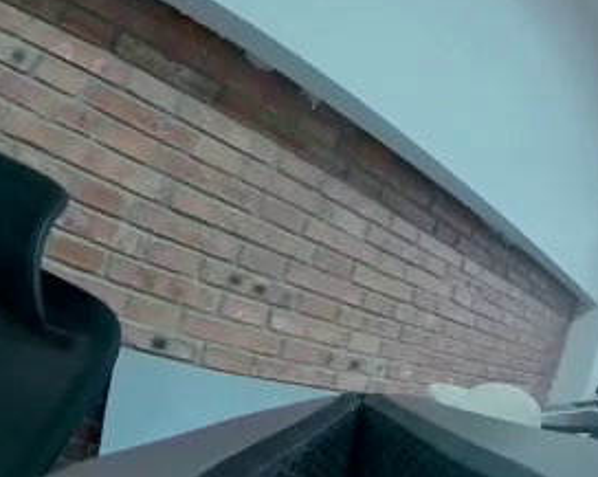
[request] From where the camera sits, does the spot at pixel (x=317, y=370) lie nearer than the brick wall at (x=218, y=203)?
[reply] No
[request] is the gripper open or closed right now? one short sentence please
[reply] the gripper looks closed, with its two fingers meeting at the bottom of the view.
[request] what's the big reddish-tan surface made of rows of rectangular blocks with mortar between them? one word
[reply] wall
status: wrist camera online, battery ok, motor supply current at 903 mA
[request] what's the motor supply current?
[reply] 903 mA
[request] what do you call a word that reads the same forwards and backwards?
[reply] a palindrome
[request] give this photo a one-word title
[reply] bricks
